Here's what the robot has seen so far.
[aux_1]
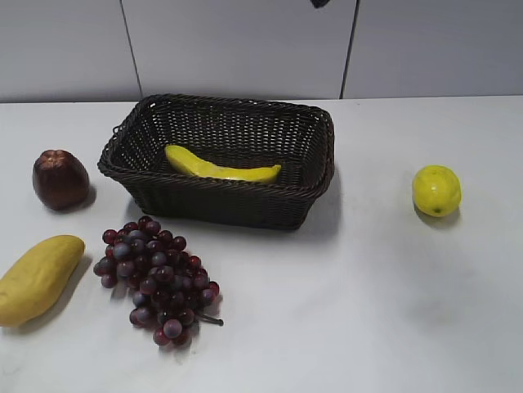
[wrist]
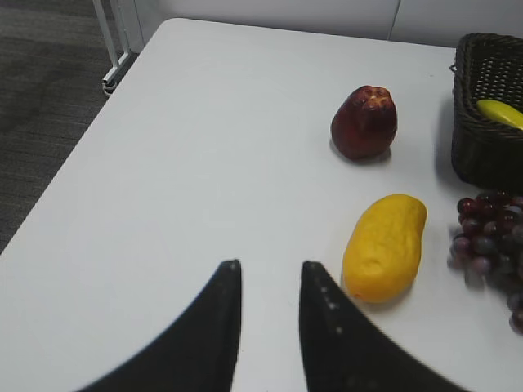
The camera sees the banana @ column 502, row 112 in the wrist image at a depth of 44 centimeters.
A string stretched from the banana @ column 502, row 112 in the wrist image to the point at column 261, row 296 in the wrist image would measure 33 centimeters.
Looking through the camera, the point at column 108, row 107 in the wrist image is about 52 centimeters away.
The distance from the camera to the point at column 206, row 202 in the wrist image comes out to 42 centimeters.
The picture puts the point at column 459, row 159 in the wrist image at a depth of 43 centimeters.
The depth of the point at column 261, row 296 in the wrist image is 36 centimeters.
